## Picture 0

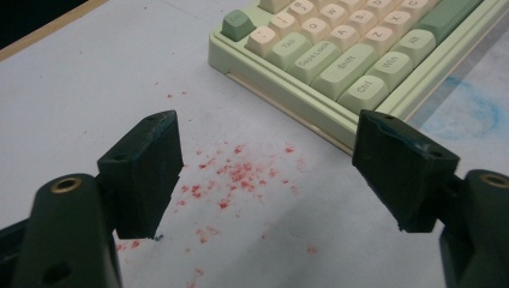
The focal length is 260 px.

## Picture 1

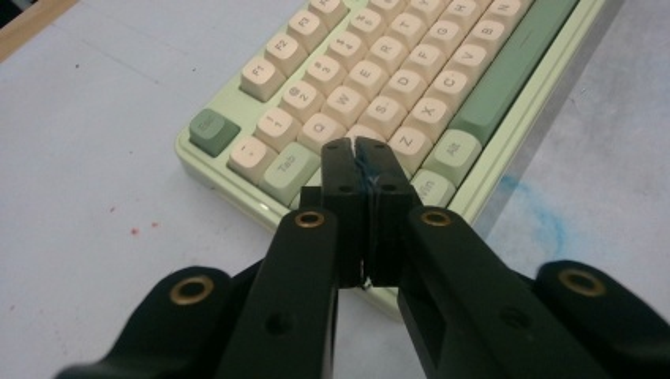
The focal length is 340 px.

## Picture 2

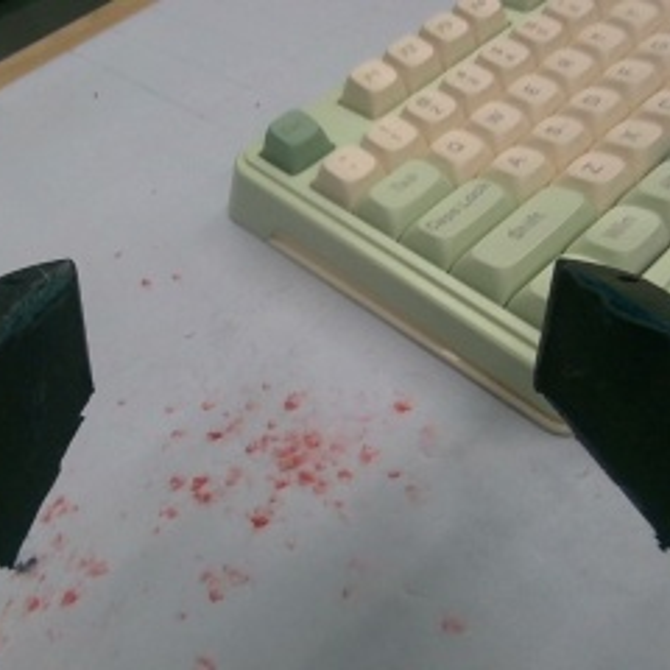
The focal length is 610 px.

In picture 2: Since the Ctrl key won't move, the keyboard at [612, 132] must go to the left in the image to meet it.
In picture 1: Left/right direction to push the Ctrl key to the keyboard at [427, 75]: right.
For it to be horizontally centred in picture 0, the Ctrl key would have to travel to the left.
